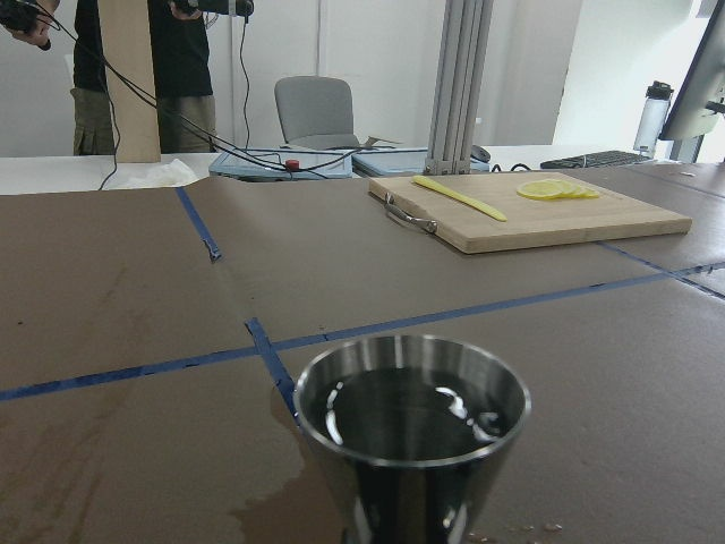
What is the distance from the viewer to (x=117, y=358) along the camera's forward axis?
32.3 centimetres

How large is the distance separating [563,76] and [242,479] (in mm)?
2636

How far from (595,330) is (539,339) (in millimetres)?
52

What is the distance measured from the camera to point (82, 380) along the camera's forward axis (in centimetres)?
30.1

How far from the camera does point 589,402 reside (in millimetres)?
314

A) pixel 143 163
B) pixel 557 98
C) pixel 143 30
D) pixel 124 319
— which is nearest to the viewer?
pixel 124 319

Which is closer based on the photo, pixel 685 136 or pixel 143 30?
pixel 143 30

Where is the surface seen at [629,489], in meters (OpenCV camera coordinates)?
(0.128, 0.103, 0.253)

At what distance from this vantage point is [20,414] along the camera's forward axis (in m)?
0.27

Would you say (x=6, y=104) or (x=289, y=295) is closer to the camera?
(x=289, y=295)

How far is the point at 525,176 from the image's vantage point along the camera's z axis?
0.79m

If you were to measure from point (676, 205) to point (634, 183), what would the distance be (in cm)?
12.7

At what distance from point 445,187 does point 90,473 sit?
52.0cm

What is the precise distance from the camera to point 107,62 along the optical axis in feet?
3.58

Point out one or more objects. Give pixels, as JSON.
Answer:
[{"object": "jigger", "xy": [412, 419]}]

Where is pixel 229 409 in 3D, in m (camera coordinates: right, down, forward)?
(-0.073, 0.073, 0.287)

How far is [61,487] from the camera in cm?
23.1

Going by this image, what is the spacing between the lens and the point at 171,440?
10.33 inches
